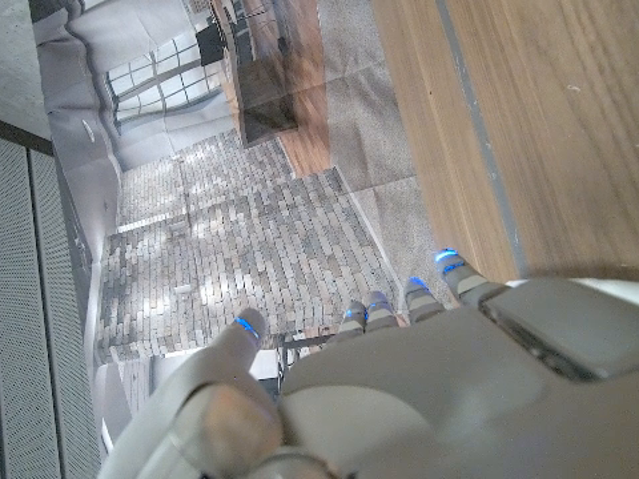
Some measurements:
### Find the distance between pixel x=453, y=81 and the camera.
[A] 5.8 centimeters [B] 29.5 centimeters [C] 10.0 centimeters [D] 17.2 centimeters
[B]

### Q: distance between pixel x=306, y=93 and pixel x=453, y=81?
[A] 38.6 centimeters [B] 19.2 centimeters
[A]

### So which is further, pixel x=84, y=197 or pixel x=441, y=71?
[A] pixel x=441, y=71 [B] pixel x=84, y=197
[B]

